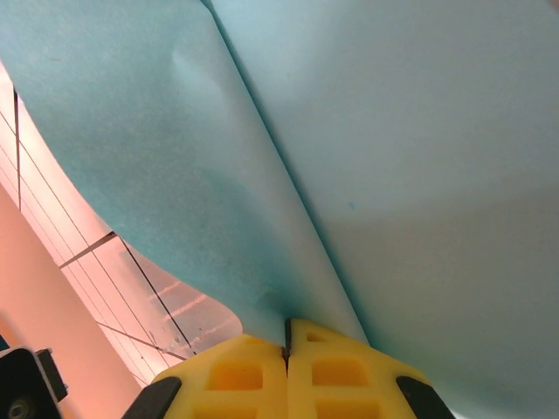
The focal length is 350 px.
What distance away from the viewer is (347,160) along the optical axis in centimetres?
6.6

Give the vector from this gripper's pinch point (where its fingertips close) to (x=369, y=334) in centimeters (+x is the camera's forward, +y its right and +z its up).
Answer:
(-0.5, 2.1, 0.3)

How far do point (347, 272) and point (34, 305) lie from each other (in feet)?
2.209

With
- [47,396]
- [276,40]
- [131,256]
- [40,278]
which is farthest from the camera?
[40,278]

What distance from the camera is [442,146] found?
0.173 ft

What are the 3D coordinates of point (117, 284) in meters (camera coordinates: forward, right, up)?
(0.275, -0.129, -0.057)

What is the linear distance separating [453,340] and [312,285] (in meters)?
0.031

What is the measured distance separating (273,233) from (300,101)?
0.095ft

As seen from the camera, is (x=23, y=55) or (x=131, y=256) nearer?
(x=23, y=55)

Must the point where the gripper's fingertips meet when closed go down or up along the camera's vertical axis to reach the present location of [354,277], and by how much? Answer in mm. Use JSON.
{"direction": "up", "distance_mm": 19}

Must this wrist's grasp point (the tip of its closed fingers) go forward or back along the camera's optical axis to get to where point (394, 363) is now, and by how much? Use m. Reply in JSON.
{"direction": "back", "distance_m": 0.026}

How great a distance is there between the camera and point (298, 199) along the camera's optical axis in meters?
0.078

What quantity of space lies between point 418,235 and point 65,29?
0.264 ft

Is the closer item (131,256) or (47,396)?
(47,396)

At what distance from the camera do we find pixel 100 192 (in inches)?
3.02

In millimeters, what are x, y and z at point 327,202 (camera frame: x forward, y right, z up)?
(75, 11, 2)

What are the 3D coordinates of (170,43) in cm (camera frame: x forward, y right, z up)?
(6.9, -2.2, 3.4)

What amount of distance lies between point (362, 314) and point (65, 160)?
7.8cm

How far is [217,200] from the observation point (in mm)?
78

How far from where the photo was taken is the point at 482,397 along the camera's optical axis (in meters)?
0.072

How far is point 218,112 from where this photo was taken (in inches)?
2.81

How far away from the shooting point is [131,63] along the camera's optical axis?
71 millimetres

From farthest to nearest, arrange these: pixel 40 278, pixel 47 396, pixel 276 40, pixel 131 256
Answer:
1. pixel 40 278
2. pixel 131 256
3. pixel 47 396
4. pixel 276 40

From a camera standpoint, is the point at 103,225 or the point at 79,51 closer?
the point at 79,51

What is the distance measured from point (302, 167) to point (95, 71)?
4.8 centimetres

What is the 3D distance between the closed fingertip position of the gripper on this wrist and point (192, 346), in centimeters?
13.9

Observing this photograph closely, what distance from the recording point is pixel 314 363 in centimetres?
7.0
